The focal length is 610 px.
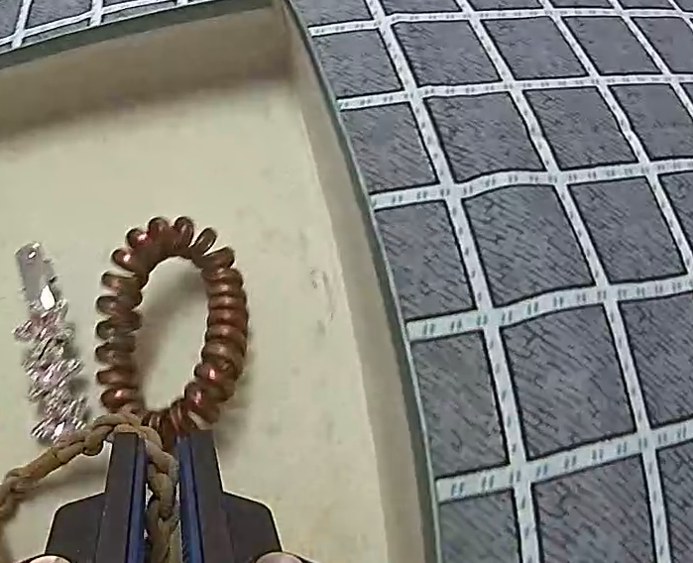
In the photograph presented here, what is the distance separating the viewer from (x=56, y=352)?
150mm

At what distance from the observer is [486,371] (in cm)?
16.0

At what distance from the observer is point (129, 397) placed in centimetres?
14.3

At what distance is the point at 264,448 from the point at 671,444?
0.115m

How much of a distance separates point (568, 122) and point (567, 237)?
50 millimetres

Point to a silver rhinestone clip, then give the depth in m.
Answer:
(54, 356), 0.150 m

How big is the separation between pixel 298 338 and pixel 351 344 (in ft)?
0.046

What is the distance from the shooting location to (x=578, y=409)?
155 mm

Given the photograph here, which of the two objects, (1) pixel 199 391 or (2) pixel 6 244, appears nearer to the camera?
(1) pixel 199 391

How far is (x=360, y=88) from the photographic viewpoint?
0.692 ft

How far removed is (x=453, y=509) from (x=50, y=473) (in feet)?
0.340

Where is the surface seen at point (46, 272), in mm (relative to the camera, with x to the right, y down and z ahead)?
(-87, -3, 163)

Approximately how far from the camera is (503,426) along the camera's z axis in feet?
0.501

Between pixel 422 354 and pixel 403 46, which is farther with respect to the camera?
pixel 403 46

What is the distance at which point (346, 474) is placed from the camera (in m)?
0.145

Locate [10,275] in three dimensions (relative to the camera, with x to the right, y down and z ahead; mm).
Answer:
(-103, -2, 168)

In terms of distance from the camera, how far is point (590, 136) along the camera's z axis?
0.202 meters

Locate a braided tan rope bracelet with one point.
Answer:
(14, 496)

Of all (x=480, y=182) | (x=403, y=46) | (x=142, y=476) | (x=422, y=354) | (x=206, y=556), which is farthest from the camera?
(x=403, y=46)

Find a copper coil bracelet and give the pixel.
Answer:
(223, 316)

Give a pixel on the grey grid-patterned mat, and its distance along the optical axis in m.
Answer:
(618, 216), 0.186 m
